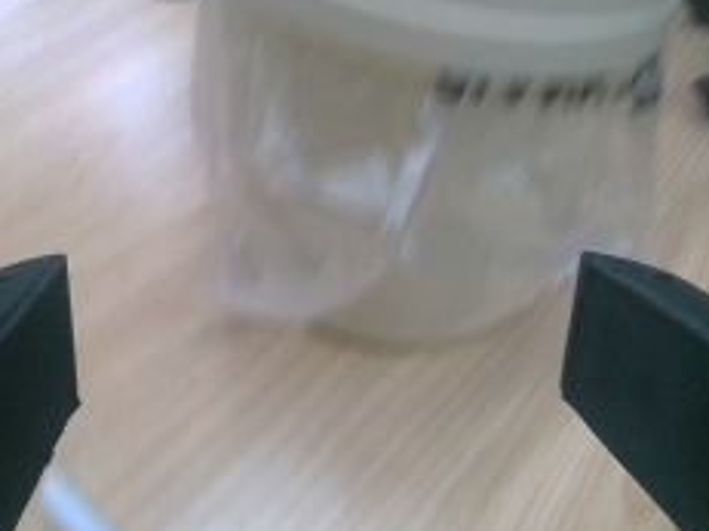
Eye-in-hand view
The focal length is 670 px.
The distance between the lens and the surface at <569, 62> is 17.1cm.
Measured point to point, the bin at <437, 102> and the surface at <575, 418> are 13.9cm apart.
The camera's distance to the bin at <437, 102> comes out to 17.1cm.
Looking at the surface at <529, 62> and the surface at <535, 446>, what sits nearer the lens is the surface at <529, 62>.
